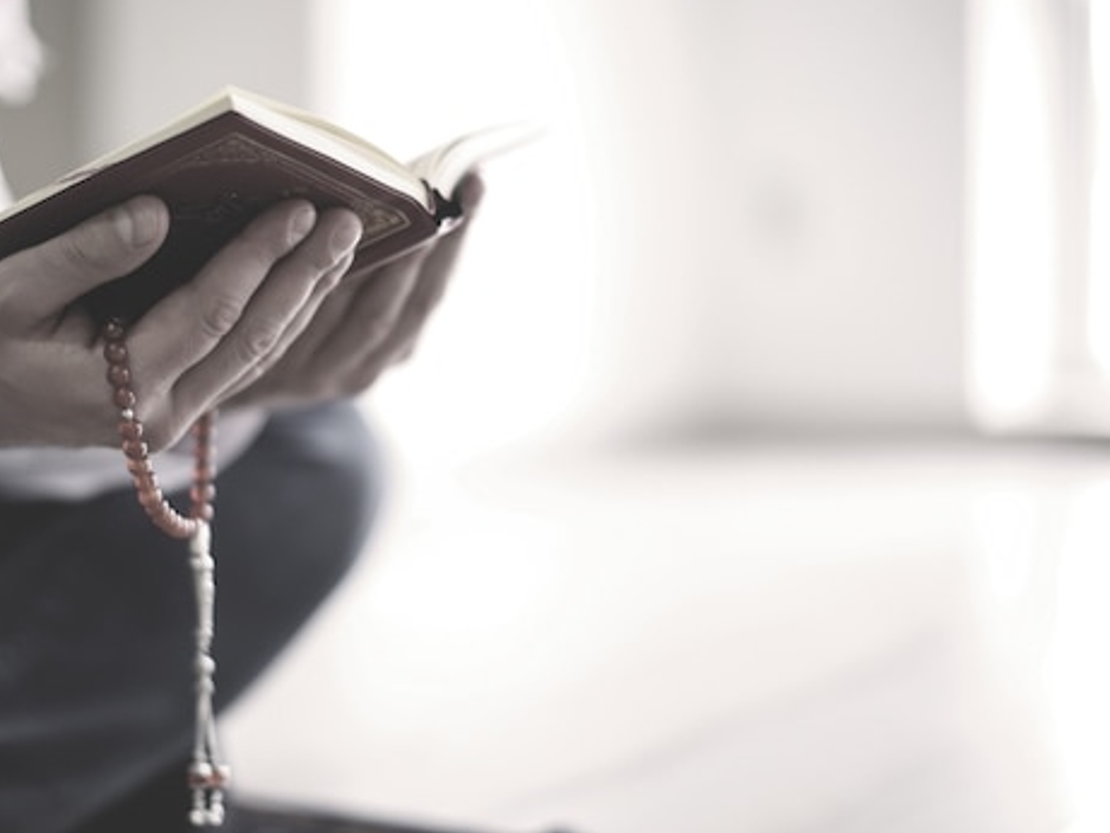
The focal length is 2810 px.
| farther one between point x=138, y=172 and the beaded tassel | beaded tassel |
| the open book range from camera (cm) | 90.5 |
| depth of point x=241, y=663 (cm) | 120.8 |
| far object point x=20, y=258 vs point x=287, y=607 | point x=287, y=607 |
| dist the beaded tassel at x=198, y=562 to the open book at x=225, y=196 (cm) | 17.5 |
| line length point x=20, y=258 to point x=287, y=607 (cm) | 35.6 |
| range point x=138, y=172 to point x=241, y=663 (cm) | 37.5 |
